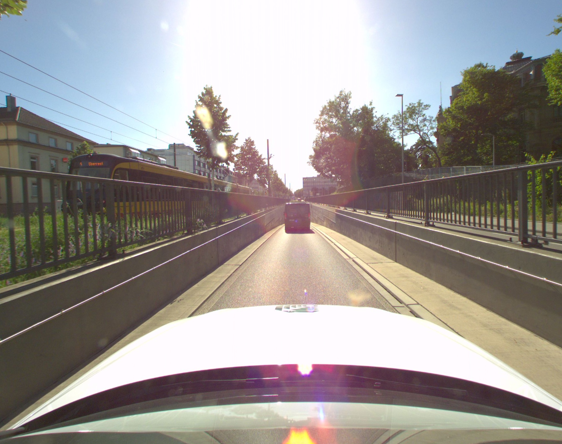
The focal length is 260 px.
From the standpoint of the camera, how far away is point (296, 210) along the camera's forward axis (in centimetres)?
1976

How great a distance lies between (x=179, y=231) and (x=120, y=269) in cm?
237

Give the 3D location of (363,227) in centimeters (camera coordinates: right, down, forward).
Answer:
(335, 20, 1049)

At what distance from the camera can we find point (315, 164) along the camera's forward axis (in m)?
57.4

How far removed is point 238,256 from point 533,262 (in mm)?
7105

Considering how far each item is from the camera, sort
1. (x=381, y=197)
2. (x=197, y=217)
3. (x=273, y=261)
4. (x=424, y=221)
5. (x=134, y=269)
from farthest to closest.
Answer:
(x=381, y=197), (x=273, y=261), (x=197, y=217), (x=424, y=221), (x=134, y=269)

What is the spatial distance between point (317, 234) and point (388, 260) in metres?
9.16

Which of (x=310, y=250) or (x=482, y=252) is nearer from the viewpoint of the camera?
(x=482, y=252)

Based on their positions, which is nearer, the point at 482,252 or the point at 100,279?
the point at 100,279

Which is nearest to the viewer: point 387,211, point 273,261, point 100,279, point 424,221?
point 100,279

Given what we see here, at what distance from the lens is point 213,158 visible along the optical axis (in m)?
12.1

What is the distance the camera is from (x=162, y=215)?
4796 mm

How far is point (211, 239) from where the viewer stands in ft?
22.4

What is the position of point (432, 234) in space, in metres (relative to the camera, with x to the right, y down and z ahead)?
(3.00, 0.24, 5.08)

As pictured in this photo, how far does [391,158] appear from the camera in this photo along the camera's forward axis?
6144 centimetres

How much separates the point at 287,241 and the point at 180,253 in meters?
8.10

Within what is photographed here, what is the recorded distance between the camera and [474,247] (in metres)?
3.88

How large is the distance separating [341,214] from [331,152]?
121 feet

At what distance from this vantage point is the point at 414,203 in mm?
6313

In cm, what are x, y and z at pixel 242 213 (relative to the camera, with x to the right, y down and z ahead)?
(-158, -35, 1098)

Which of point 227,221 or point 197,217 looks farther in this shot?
point 227,221

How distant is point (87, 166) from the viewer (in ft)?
37.9

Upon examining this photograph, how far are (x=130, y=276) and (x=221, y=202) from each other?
5.06 m
